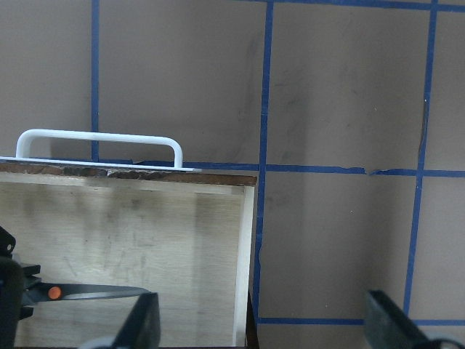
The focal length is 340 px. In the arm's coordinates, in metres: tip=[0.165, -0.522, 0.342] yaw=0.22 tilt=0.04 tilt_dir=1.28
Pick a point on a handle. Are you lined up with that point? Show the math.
Handle: at (23, 147)
Spot straight below the gripper: (242, 222)
Error right in the image ~ -0.221 m
Error up in the image ~ 0.080 m
Image right, in the arm's axes = (cos(yaw), sin(yaw)) = (cos(0.22), sin(0.22)) = (0.976, 0.218)
Image up, in the arm's axes = (-sin(yaw), cos(yaw)) = (-0.218, 0.976)
Move = error right * image right + error up * image up = -0.221 * (0.976, 0.218) + 0.080 * (-0.218, 0.976) = (-0.233, 0.030) m
Target = tip + move = (0.165, -0.522) + (-0.233, 0.030) = (-0.068, -0.492) m
Distance to move = sqrt((-0.233)**2 + 0.030**2) = 0.235 m
Lined up (within 0.02 m)? 0.235 >= 0.02, so no
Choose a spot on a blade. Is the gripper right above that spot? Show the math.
Blade: at (42, 292)
Spot straight below the gripper: (242, 222)
Error right in the image ~ -0.175 m
Error up in the image ~ -0.047 m
Image right, in the arm's axes = (cos(yaw), sin(yaw)) = (cos(0.22), sin(0.22)) = (0.976, 0.218)
Image up, in the arm's axes = (-sin(yaw), cos(yaw)) = (-0.218, 0.976)
Move = error right * image right + error up * image up = -0.175 * (0.976, 0.218) + (-0.047) * (-0.218, 0.976) = (-0.161, -0.084) m
Target = tip + move = (0.165, -0.522) + (-0.161, -0.084) = (0.004, -0.606) m
Distance to move = sqrt((-0.161)**2 + (-0.084)**2) = 0.182 m
Lined up (within 0.02 m)? 0.182 >= 0.02, so no
